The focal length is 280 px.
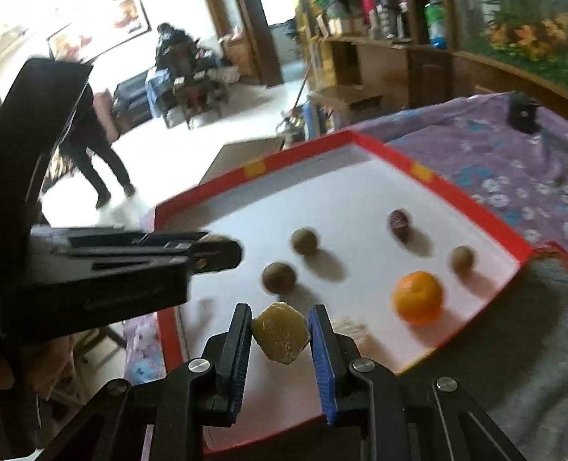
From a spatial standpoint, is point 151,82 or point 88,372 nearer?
point 88,372

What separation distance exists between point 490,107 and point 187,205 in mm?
562

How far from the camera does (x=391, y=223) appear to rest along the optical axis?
21.4 centimetres

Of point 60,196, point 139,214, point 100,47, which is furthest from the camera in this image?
point 100,47

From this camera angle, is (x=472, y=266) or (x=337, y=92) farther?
(x=337, y=92)

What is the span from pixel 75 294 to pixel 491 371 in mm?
216

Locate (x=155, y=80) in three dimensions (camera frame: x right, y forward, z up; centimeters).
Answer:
(-156.4, 276.0, 187.1)

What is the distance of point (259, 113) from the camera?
268.2 cm

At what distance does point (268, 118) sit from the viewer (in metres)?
2.52

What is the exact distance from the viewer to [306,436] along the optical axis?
124mm

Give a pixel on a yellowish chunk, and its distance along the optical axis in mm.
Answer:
[280,338], 106 mm

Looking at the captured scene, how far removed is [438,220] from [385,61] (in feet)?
4.84

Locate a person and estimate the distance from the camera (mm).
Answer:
(99, 141), 1730 mm

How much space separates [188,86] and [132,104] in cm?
165.6

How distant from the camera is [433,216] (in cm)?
22.5

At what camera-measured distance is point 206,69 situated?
2.64 meters

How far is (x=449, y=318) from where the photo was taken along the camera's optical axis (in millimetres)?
153

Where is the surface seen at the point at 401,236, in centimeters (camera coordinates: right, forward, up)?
(9.4, 20.6, -0.4)

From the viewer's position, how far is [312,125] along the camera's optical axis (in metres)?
1.78
